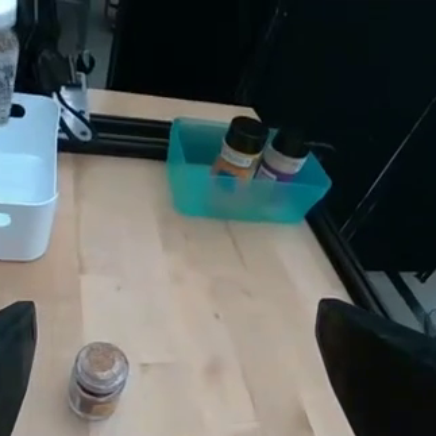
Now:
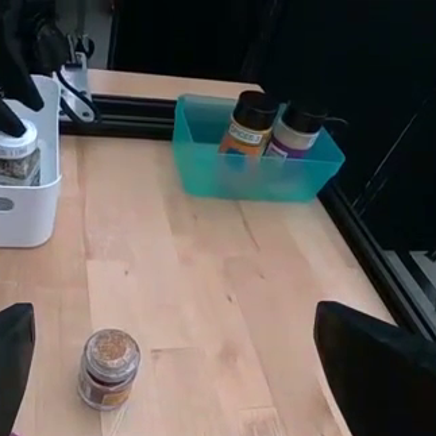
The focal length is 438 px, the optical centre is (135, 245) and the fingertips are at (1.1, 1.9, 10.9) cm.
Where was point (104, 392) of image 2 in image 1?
[93, 402]
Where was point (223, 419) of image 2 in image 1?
[206, 432]
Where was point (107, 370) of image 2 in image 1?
[96, 381]
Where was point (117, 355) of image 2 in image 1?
[107, 367]
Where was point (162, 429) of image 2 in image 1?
out of view
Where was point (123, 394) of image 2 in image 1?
[111, 405]
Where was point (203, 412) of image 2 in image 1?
[187, 425]
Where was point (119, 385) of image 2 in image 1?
[108, 396]
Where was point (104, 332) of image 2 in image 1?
[95, 345]
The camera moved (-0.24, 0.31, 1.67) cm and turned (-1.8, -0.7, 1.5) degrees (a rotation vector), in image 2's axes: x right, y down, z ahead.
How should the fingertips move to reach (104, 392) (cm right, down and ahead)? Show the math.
Same point in image 1: (93, 402)
Lens distortion: small
With the camera's turn undone = (93, 402) rotated by (1.8, 0.7, -1.5) degrees = (103, 387)
Parallax in y = 387 - 392 = -5 px, too small to triangulate
Estimated depth: about 30.3 cm
Right of the camera = (x - centre x) * depth / focal length = (104 - 135) * 30.3 / 438 = -2.1 cm
Down from the camera = (y - centre y) * depth / focal length = (392 - 245) * 30.3 / 438 = 10.2 cm
From the fingertips = (right, down, depth) - fingertips = (-2.1, 10.2, 30.3) - (1.1, 1.9, 10.9) = (-3.2, 8.3, 19.4) cm
Between the fingers? no
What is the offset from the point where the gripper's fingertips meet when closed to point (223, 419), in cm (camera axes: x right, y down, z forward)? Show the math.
Same point in image 1: (206, 432)
Lens distortion: small
With the camera's turn undone = (206, 432) rotated by (1.8, 0.7, -1.5) degrees = (215, 414)
Parallax in x = 215 - 223 = -8 px, too small to triangulate
Estimated depth: about 33.5 cm
Right of the camera = (x - centre x) * depth / focal length = (223 - 135) * 33.5 / 438 = 6.7 cm
Down from the camera = (y - centre y) * depth / focal length = (419 - 245) * 33.5 / 438 = 13.3 cm
From the fingertips = (right, down, depth) - fingertips = (6.7, 13.3, 33.5) - (1.1, 1.9, 10.9) = (5.6, 11.4, 22.6) cm
Between the fingers? no
